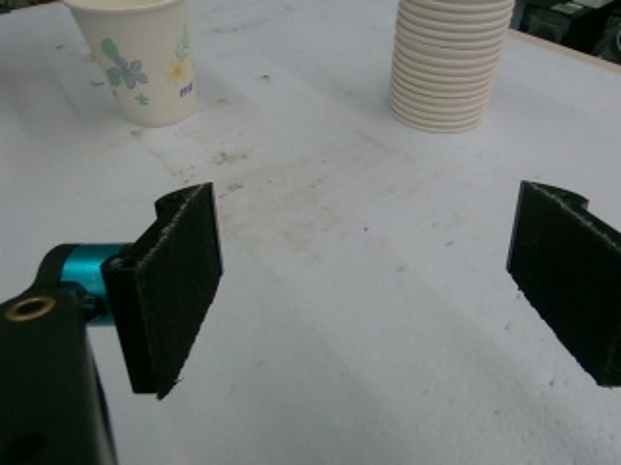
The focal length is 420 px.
Operator: Who's farther from the camera here, the point at (117,413) or the single cup at (140,59)? Answer in a sentence.
Robot: Of the point at (117,413) and the single cup at (140,59), the one sitting further away is the single cup at (140,59).
Operator: Is the point at (136,204) nearer to the camera than the point at (204,57), or the other way round? Answer in a sentence.
Robot: Between the point at (204,57) and the point at (136,204), the lens is nearest to the point at (136,204).
Operator: camera to the point at (268,247) distance pls
Answer in a sentence.
Robot: The camera sees the point at (268,247) at a depth of 219 millimetres.
Operator: Distance of the single cup at (140,59) relative to the point at (447,367)? Answer in a sentence.
Robot: A string stretched from the point at (447,367) to the single cup at (140,59) would measure 247 millimetres.
Operator: Quick one: depth of the point at (447,367)? Answer in a sentence.
Robot: In this image, the depth of the point at (447,367) is roughly 170 millimetres.
Operator: Q: distance between the point at (136,204) and the point at (117,413)? Answer in a sentence.
Robot: The segment joining the point at (136,204) and the point at (117,413) has a length of 122 millimetres.
Operator: Report the depth value at the point at (540,283). Answer in a sentence.
Robot: From where the picture was taken, the point at (540,283) is about 95 millimetres away.
Operator: What's the range from the camera to the point at (235,440)? Answer in a sentence.
Robot: The point at (235,440) appears at a camera distance of 153 millimetres.
